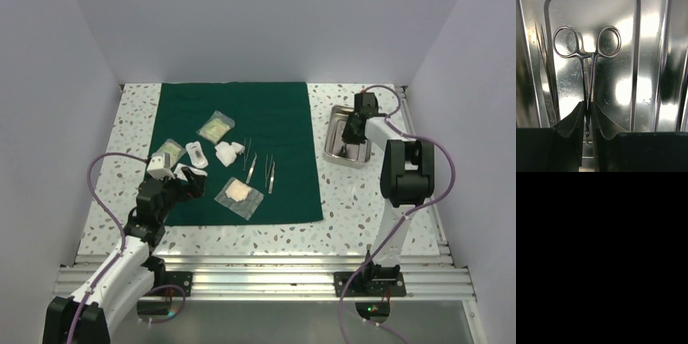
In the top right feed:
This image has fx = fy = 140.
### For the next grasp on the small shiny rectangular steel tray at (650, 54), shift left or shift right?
Right

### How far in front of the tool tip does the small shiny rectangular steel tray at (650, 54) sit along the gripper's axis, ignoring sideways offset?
~3.6 centimeters

